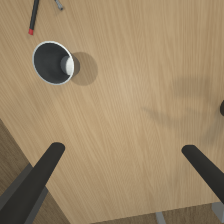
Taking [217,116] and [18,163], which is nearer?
[217,116]

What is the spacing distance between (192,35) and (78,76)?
326 millimetres

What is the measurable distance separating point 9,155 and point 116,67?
2031mm

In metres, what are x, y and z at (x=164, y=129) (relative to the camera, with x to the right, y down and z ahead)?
(0.184, 0.061, 0.397)

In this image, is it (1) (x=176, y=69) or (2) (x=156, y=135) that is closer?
(1) (x=176, y=69)

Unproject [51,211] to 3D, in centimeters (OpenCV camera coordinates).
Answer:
(-108.7, 178.9, 202.5)

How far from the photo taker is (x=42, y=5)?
0.270m

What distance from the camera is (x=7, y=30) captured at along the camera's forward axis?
28.7 cm

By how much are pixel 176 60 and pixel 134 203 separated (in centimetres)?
62.2

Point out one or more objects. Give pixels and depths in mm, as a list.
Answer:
- pen (33,16): 272 mm
- bolt (59,5): 261 mm
- cup (54,62): 288 mm

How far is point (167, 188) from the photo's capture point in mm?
506

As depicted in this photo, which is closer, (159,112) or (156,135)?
(159,112)

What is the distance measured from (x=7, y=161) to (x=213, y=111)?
2307 mm

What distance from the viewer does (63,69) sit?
319 mm

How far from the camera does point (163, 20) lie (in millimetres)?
285

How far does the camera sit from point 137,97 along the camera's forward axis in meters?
0.354

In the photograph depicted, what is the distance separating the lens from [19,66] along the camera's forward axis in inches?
12.49

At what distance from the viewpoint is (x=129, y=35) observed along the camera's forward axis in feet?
0.968
